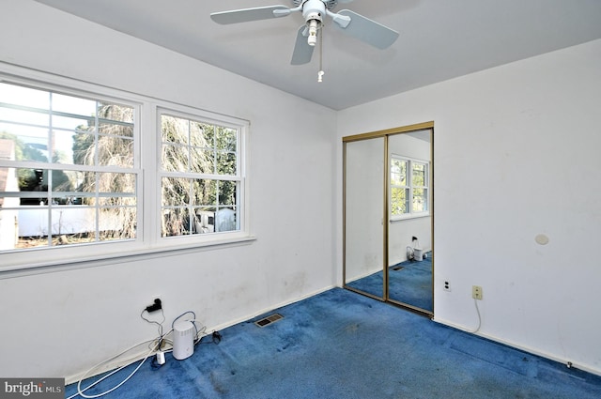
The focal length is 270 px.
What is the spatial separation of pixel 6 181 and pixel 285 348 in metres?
2.38

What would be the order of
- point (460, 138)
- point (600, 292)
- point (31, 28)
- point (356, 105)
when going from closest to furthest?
point (31, 28)
point (600, 292)
point (460, 138)
point (356, 105)

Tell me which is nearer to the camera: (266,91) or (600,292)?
(600,292)

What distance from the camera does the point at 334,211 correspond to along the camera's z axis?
3.95 m

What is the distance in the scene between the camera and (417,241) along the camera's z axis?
10.8 feet

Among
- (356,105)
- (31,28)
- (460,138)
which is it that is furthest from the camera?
(356,105)

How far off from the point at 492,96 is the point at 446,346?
7.81 ft

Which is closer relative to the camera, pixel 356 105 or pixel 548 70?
pixel 548 70

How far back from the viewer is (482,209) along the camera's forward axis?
2.64m

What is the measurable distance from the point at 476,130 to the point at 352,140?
59.0 inches

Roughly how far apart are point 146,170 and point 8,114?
0.86 metres

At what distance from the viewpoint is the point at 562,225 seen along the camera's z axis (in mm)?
2242

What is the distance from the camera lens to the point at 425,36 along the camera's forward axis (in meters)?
2.09

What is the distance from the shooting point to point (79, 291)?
6.41 feet

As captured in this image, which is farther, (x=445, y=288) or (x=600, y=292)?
(x=445, y=288)

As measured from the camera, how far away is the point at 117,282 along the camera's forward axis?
211 cm

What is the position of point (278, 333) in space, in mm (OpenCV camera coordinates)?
(-215, 1309, 2615)

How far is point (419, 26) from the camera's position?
1972 millimetres

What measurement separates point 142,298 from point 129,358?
463mm

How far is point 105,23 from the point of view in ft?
6.53

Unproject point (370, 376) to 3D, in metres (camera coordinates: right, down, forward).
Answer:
(0.53, 1.33, 2.02)

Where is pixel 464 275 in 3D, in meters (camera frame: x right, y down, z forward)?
(1.67, 0.78, 2.74)

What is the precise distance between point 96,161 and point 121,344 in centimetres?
145
